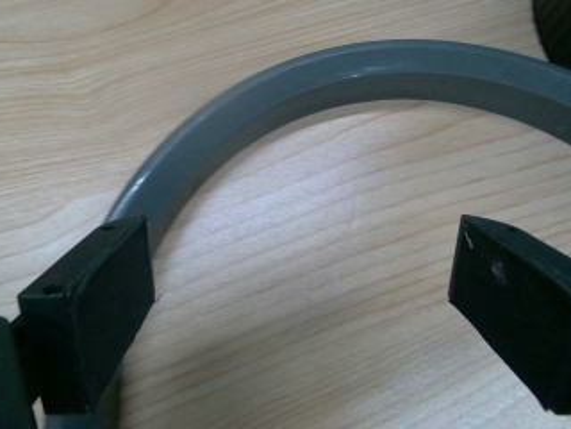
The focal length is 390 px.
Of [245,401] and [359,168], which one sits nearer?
[245,401]

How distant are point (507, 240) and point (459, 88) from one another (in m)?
0.111

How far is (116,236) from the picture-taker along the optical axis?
82mm

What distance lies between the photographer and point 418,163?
0.163 meters

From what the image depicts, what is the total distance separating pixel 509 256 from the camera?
3.14 inches

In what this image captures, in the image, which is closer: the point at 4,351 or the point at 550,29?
the point at 4,351

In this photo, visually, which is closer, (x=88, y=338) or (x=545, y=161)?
(x=88, y=338)

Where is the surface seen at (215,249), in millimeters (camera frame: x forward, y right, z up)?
(138, -26, -13)

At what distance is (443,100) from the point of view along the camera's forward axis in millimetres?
177

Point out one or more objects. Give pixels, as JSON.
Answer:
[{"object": "ring", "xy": [384, 75]}]

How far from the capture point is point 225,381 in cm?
12.2

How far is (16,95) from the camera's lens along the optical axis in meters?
0.154

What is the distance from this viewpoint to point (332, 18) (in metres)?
0.191

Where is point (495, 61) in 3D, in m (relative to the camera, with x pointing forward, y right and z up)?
(0.168, 0.088, 0.065)

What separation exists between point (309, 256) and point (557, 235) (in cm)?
10.0

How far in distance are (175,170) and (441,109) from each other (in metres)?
0.120

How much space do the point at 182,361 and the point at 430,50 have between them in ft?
0.514

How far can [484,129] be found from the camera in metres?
0.174
